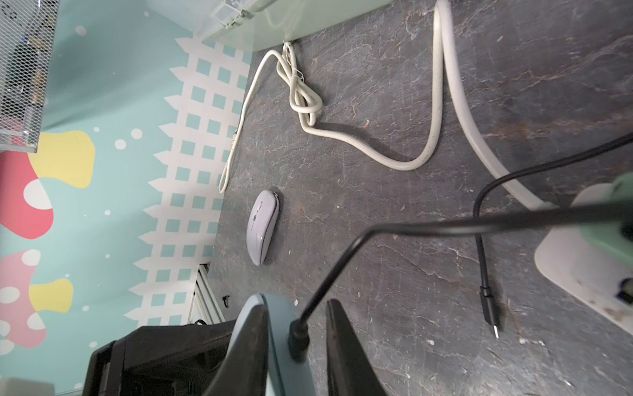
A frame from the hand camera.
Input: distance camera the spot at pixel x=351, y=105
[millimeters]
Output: 298 mm
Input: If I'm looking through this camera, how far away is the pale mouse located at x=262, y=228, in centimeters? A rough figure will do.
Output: 39 cm
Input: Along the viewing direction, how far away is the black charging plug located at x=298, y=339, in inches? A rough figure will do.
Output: 4 in
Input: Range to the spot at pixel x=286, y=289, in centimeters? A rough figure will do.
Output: 36 cm
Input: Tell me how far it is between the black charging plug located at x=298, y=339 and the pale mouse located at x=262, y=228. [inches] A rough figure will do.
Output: 12 in
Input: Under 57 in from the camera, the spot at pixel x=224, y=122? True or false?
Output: true
